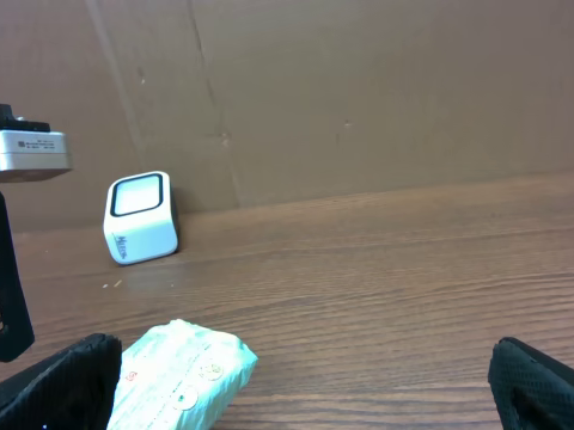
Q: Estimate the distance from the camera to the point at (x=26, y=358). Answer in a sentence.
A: From the lens, the point at (x=26, y=358) is about 401 millimeters away.
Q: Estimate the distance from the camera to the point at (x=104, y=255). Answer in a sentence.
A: From the lens, the point at (x=104, y=255) is about 584 millimeters away.
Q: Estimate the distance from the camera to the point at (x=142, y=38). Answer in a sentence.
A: From the lens, the point at (x=142, y=38) is about 559 millimeters away.
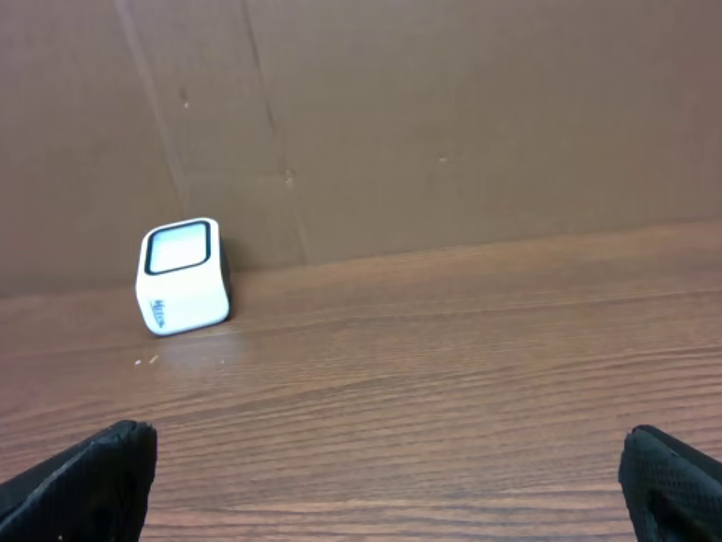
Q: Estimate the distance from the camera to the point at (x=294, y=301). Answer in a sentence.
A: From the lens, the point at (x=294, y=301) is about 569 millimeters away.
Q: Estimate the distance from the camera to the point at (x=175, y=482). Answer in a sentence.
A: From the lens, the point at (x=175, y=482) is about 348 millimeters away.
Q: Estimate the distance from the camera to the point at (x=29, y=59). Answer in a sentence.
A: From the lens, the point at (x=29, y=59) is about 589 millimeters away.
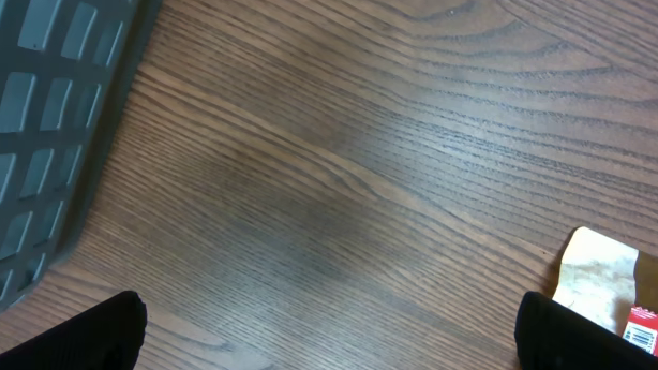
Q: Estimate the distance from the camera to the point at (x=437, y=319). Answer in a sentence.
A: From the lens, the point at (x=437, y=319) is about 244 millimeters away.
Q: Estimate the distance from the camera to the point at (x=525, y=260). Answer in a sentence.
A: From the lens, the point at (x=525, y=260) is about 234 millimeters away.
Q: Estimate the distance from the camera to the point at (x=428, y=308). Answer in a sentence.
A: From the lens, the point at (x=428, y=308) is about 243 millimeters away.
